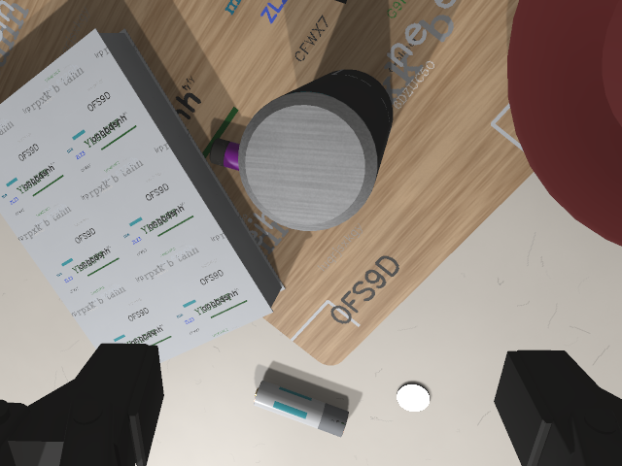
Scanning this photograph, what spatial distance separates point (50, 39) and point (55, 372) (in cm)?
25.8

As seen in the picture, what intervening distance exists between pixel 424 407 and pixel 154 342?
0.616 feet

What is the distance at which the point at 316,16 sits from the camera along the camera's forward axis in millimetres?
315

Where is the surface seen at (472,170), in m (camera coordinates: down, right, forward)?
(-0.036, 0.092, 0.329)

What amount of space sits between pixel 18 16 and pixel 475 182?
302 mm

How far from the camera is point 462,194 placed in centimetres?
33.4

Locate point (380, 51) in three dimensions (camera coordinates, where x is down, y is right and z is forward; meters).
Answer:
(-0.101, 0.038, 0.316)

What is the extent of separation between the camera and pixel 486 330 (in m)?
0.361

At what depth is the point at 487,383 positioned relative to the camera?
1.226 feet

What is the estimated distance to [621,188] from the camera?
30.7 centimetres

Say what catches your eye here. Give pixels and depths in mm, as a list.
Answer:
- battery (301, 408): 388 mm
- can (317, 150): 204 mm
- book (120, 203): 338 mm
- coin (413, 397): 385 mm

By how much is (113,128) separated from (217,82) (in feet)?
0.224

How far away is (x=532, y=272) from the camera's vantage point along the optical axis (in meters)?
0.344

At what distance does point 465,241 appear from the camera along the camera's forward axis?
34.4 cm

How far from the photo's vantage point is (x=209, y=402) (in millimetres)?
421
